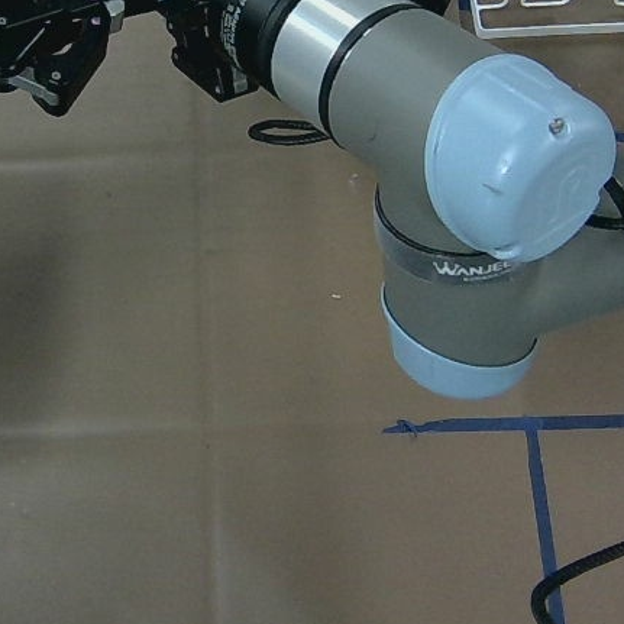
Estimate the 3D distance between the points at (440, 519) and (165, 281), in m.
0.278
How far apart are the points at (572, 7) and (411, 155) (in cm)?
58.0
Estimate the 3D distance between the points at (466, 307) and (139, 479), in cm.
38.5
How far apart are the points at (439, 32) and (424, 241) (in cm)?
9.2
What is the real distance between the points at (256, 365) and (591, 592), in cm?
28.7
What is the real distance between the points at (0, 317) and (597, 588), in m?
0.493
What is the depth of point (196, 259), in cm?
84.5
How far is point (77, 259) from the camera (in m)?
0.850
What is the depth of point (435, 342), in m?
0.493
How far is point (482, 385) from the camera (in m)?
0.509
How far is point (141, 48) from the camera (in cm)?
93.5
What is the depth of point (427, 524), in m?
0.747
